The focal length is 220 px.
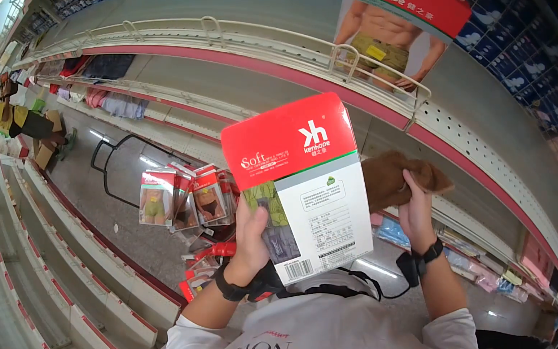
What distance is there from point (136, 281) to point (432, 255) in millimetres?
1586

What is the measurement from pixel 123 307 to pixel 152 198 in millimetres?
774

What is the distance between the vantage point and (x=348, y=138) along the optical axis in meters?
0.221

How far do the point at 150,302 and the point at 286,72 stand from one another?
1502 millimetres

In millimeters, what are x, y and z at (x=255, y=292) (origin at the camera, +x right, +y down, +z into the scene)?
(-38, 188, 322)

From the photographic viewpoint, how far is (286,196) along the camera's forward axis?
23.2cm

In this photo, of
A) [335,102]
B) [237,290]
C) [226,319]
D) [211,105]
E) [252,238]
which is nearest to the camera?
[335,102]

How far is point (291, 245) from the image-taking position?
0.250m

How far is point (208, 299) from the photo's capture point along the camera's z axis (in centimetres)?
30.7

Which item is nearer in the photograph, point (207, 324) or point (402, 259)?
point (207, 324)

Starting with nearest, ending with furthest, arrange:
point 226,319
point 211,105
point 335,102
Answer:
1. point 335,102
2. point 226,319
3. point 211,105

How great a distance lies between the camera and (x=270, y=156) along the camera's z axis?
8.61 inches

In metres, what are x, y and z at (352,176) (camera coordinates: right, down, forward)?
(0.081, 0.001, 0.234)

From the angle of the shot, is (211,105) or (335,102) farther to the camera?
(211,105)

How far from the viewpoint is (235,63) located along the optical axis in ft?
1.130

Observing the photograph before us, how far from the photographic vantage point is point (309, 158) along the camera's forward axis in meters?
0.223

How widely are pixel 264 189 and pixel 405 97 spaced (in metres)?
0.252

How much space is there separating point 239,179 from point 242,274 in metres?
0.136

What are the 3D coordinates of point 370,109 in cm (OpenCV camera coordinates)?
(14.4, -10.5, 32.1)

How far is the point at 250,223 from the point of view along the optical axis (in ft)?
0.748

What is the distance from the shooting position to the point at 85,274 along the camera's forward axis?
87.4 centimetres

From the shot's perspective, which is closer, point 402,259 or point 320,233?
point 320,233

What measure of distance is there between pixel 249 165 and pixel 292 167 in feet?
0.142
